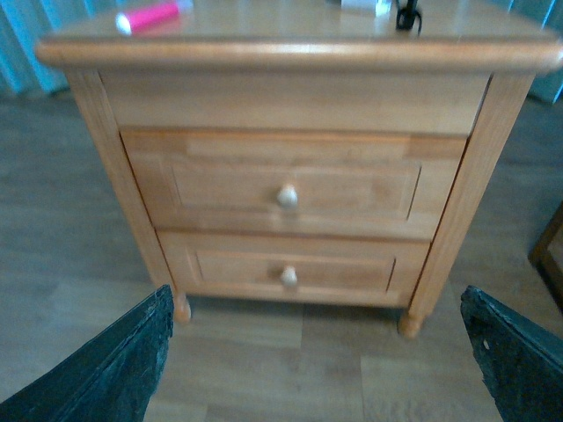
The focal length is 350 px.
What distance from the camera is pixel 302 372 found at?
58.1 centimetres

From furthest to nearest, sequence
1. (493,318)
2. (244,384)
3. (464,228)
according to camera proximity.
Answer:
(244,384) → (464,228) → (493,318)

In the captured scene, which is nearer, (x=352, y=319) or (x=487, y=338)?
(x=487, y=338)

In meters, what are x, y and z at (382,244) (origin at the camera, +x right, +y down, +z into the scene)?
(0.131, 0.039, 0.460)

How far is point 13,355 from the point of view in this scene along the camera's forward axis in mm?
615

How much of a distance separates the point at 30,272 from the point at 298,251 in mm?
655

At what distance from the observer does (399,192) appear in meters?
0.401

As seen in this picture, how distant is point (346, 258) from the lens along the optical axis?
1.587 feet

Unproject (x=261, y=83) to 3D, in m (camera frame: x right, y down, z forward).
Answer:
(-0.019, -0.125, 0.331)

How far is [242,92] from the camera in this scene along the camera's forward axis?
1.112 ft

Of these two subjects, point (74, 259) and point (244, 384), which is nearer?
point (244, 384)

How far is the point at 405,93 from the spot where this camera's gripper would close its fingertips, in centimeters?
28.4

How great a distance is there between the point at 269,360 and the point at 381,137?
1.397 ft

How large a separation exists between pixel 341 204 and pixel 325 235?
0.055 meters

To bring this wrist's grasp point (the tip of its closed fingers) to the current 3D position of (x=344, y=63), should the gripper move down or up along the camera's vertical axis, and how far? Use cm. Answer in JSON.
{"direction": "up", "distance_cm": 15.4}

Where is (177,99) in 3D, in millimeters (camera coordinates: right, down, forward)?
(-105, -116, 351)

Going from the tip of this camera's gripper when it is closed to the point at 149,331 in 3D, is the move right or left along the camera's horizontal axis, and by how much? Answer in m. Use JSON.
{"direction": "left", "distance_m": 0.039}

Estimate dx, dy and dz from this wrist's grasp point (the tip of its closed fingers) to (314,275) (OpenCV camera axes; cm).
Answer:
(4.0, 6.6, 41.5)

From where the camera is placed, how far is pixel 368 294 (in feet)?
1.766

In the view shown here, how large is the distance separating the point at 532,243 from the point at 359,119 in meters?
0.700

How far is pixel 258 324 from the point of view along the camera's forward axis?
654 mm

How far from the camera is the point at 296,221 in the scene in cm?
44.3

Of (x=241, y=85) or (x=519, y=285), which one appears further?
(x=519, y=285)

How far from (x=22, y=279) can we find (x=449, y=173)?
85.7 centimetres

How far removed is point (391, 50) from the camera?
0.958 feet

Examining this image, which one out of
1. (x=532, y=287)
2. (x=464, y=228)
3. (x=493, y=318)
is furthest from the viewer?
(x=532, y=287)

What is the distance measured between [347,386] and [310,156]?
393 millimetres
